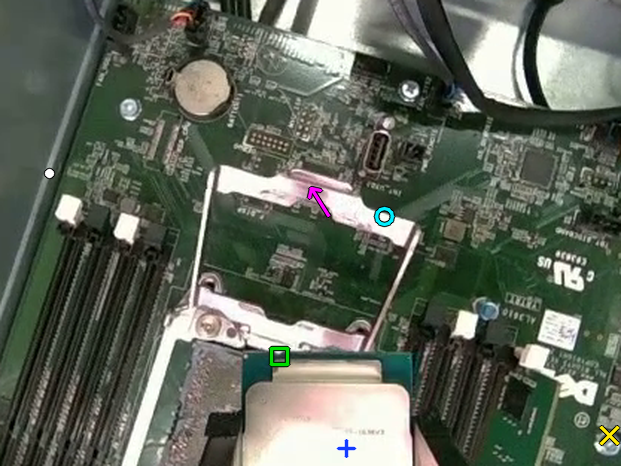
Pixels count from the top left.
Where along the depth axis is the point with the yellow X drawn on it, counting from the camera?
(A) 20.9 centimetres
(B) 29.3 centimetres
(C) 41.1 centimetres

A

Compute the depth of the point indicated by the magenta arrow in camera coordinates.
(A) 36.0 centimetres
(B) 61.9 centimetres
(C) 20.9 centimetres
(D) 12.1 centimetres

C

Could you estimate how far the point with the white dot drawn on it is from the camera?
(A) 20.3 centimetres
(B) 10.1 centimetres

A

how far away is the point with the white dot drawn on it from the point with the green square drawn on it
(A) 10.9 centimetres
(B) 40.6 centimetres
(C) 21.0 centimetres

A

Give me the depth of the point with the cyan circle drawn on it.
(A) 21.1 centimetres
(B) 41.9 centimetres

A

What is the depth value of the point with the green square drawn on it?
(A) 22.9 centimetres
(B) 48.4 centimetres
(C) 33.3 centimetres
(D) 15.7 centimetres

D

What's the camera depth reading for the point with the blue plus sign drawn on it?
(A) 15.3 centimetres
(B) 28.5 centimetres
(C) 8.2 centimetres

A

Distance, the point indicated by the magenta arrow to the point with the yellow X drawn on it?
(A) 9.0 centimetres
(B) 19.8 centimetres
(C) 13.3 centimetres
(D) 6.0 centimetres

C

